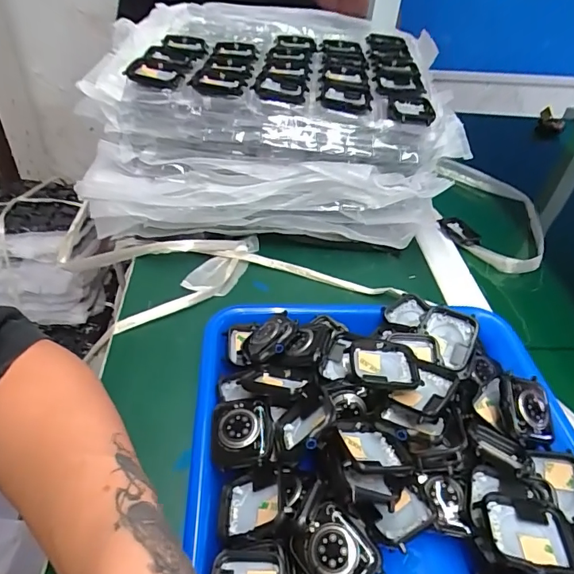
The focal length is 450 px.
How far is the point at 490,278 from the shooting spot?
49.0 centimetres

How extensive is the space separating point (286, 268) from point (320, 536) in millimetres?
256

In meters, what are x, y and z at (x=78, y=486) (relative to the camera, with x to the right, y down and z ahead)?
(-0.093, 0.089, 0.202)

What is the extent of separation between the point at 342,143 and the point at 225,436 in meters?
0.27

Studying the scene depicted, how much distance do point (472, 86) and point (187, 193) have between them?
3.742 ft

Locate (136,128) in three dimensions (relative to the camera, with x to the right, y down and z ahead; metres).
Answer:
(-0.137, -0.144, 0.409)

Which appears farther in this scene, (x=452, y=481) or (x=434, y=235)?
(x=434, y=235)

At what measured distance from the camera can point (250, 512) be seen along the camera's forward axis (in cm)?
26.0

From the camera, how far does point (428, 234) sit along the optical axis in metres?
0.47

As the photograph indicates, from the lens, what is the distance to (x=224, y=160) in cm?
42.2

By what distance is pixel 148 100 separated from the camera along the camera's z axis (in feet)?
1.27

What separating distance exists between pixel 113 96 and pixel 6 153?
982 mm

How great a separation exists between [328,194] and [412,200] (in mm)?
82

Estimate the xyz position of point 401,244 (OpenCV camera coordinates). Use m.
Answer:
(0.116, -0.043, 0.461)

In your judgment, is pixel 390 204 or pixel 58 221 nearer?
pixel 390 204

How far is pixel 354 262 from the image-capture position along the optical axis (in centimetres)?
47.2

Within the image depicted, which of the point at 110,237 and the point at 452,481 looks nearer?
the point at 452,481

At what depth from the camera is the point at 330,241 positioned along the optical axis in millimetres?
471

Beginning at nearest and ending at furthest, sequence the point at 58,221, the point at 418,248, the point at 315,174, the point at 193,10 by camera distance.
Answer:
1. the point at 315,174
2. the point at 418,248
3. the point at 193,10
4. the point at 58,221

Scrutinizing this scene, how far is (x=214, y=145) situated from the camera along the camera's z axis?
0.41 meters

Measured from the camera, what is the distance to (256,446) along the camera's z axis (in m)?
0.27

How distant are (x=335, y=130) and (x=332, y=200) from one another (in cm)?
6.9

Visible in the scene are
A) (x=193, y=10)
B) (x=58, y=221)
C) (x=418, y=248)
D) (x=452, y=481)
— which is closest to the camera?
(x=452, y=481)
